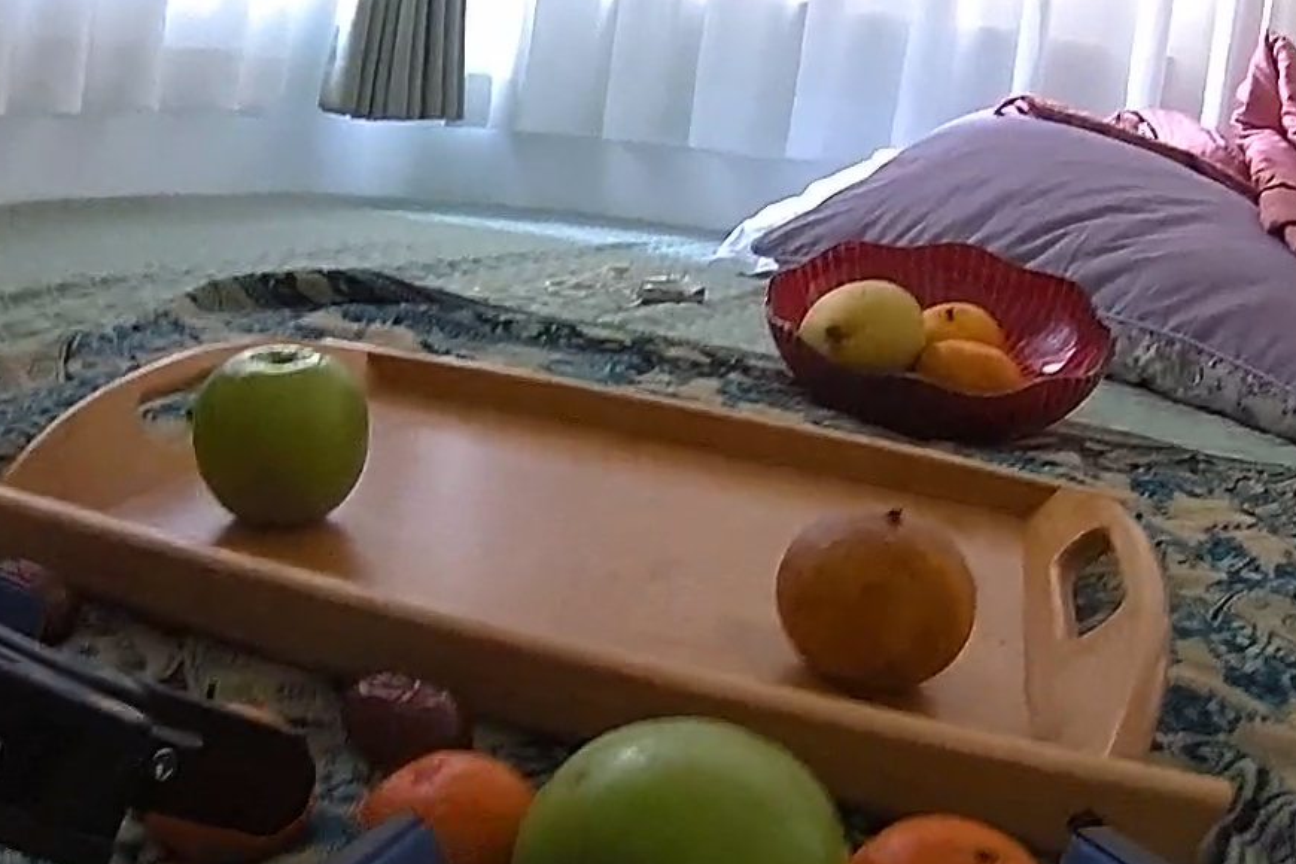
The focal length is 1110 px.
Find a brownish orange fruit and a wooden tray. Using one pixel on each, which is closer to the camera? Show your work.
Brownish orange fruit: pixel (878, 599), depth ≈ 27.7 cm
Wooden tray: pixel (532, 569), depth ≈ 34.0 cm
Depths: 27.7 < 34.0
Closer: brownish orange fruit
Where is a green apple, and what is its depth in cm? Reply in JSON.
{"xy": [282, 435], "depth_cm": 31.1}
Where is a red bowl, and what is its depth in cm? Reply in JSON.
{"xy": [942, 338], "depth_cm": 65.9}
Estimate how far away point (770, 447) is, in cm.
47.9
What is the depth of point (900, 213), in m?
1.11
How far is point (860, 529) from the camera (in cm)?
28.5
